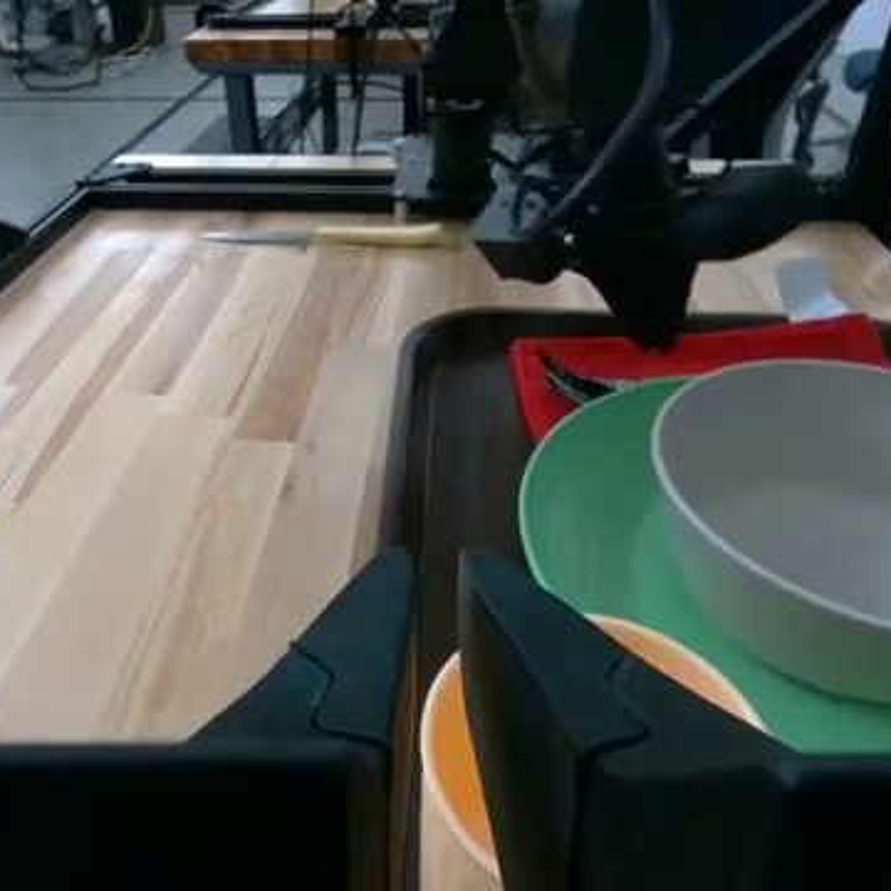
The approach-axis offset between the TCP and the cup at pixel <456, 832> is 49 mm.
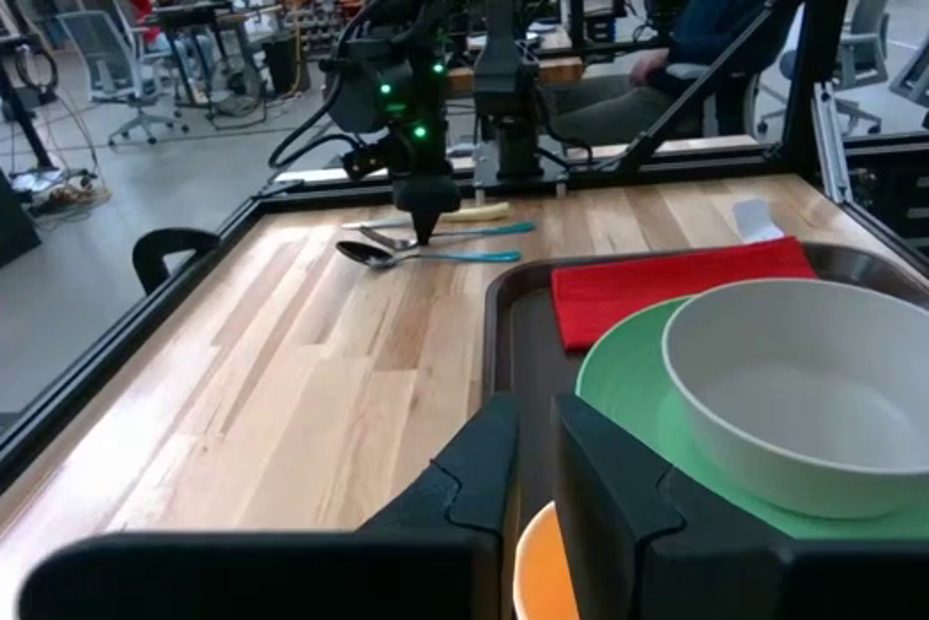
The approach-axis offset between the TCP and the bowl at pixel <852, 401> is 233 mm.
